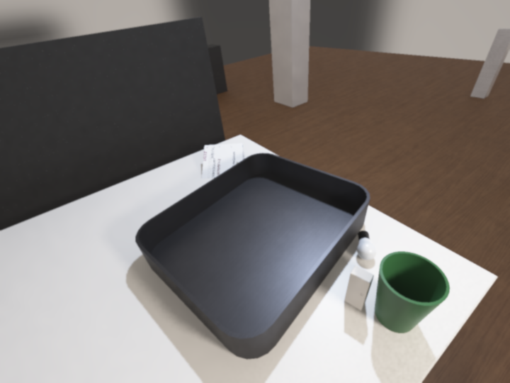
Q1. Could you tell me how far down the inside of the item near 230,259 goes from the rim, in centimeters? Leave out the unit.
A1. 5

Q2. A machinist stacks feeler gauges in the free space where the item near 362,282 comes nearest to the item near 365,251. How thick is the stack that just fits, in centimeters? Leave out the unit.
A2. 6

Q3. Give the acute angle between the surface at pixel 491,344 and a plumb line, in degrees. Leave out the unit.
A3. 90

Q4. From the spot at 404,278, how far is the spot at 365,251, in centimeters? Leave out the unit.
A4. 7

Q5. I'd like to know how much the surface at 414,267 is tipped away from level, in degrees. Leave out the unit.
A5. 83

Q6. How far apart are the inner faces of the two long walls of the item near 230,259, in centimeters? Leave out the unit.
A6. 26

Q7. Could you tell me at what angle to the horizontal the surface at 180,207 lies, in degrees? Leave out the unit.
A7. 90

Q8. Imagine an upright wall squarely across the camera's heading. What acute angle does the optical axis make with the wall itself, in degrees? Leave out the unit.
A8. 52

